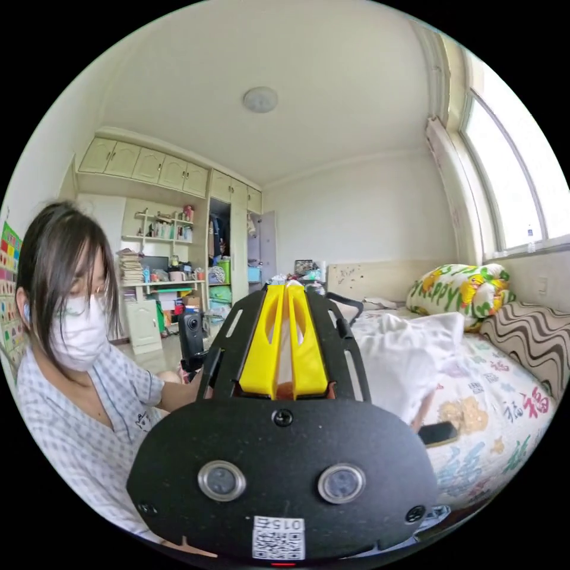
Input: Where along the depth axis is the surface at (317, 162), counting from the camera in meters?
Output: 2.60 meters
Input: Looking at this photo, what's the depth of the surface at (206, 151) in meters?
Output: 2.09 meters
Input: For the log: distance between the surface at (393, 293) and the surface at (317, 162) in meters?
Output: 2.68 meters
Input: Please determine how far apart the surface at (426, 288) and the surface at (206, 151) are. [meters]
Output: 3.71 meters
